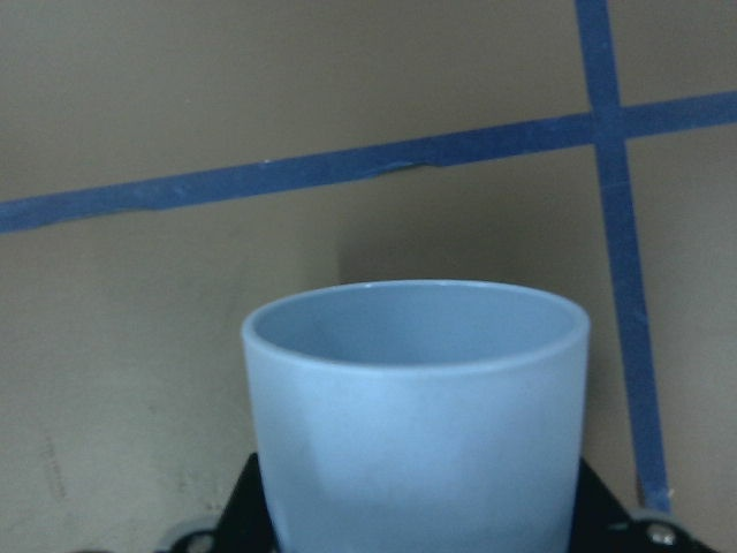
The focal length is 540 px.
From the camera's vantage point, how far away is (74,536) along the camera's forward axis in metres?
0.175

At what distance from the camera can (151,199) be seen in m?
0.167

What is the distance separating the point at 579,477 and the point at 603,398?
0.052 metres

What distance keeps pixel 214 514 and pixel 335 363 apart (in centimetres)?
9.9

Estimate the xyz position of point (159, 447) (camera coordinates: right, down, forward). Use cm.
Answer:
(-6.8, 5.5, 17.3)

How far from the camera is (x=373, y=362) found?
169 mm

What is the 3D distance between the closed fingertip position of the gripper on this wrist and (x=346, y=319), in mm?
49

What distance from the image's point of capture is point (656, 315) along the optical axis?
0.172 meters

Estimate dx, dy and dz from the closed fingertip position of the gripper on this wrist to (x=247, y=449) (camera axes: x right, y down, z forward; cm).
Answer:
(-5.2, -0.2, 1.3)

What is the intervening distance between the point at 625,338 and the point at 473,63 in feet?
0.327

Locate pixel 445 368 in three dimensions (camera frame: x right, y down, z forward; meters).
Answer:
(0.016, 0.019, 0.114)

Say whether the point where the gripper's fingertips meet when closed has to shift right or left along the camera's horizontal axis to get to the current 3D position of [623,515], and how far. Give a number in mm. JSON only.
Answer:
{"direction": "right", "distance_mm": 42}

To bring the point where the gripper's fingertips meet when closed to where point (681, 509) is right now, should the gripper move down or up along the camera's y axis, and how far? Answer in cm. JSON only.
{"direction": "down", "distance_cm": 2.0}

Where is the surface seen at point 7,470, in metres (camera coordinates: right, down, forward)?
(-0.118, 0.063, 0.173)

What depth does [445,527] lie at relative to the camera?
0.116 meters

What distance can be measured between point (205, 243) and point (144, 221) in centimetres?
2.0

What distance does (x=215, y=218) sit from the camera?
0.167m

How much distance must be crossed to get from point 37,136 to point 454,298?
0.139 meters

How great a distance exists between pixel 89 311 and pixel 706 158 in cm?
20.1

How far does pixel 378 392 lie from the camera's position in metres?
0.108

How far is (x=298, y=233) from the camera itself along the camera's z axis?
16.8 centimetres

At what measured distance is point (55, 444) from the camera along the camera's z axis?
173 millimetres
